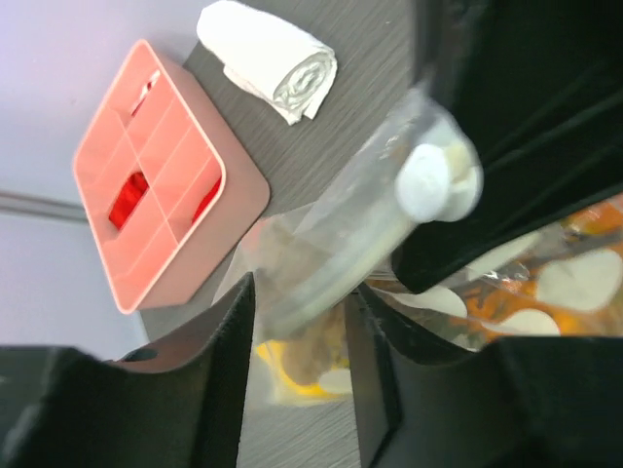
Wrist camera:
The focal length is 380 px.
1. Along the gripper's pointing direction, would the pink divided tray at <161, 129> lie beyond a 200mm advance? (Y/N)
Y
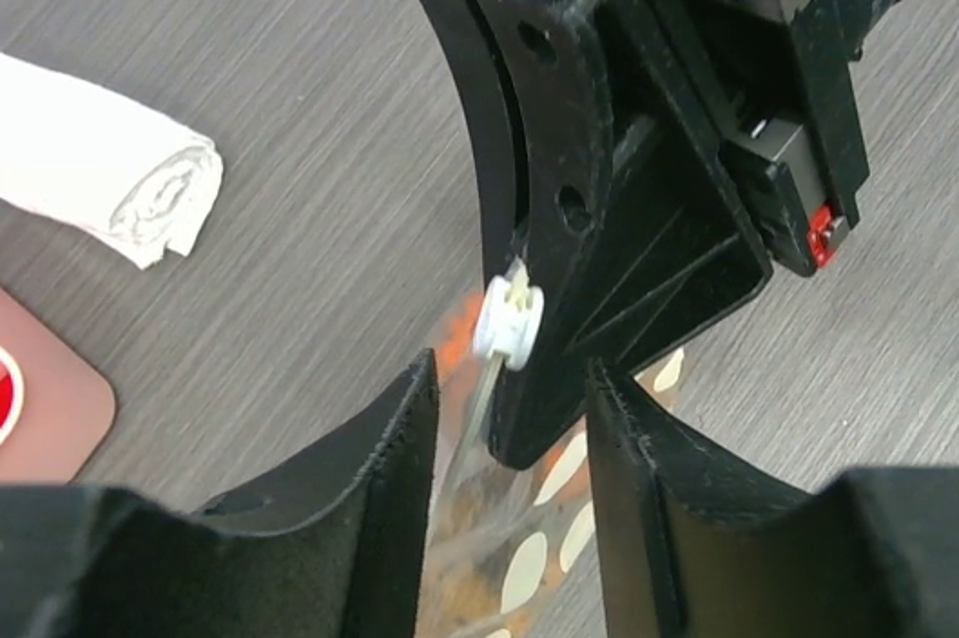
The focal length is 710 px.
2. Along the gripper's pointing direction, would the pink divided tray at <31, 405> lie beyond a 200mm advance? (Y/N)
N
